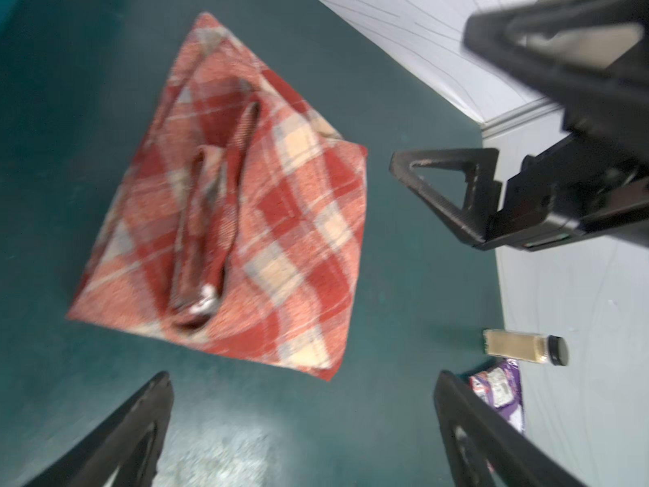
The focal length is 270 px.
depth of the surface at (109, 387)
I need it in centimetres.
Maybe 18.1 centimetres.
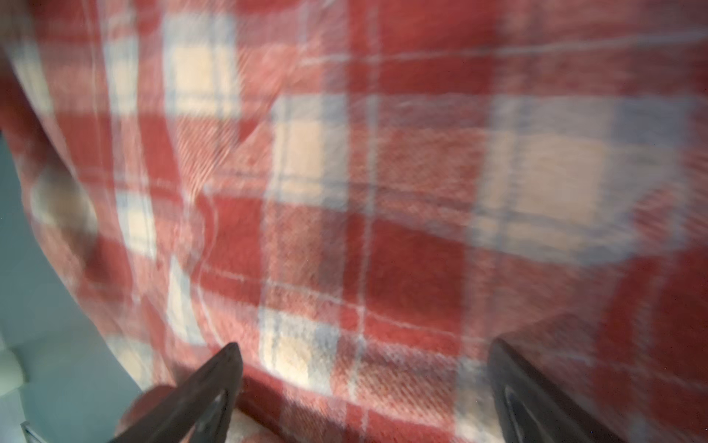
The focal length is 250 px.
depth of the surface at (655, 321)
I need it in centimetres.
Maybe 7.7 centimetres.
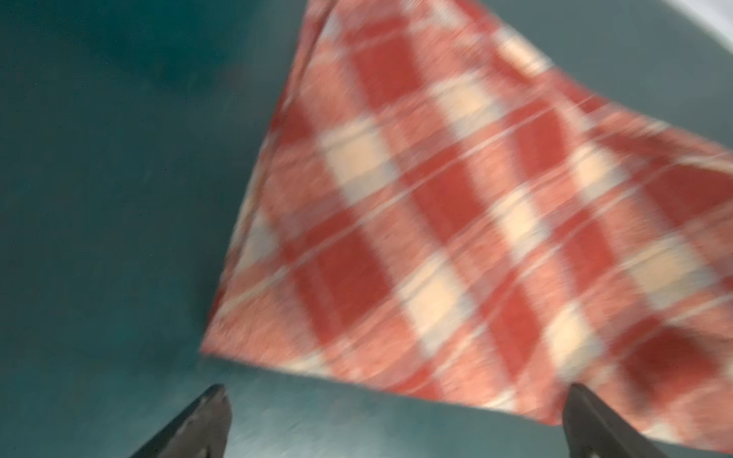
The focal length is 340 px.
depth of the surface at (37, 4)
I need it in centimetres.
Maybe 17.9 centimetres.
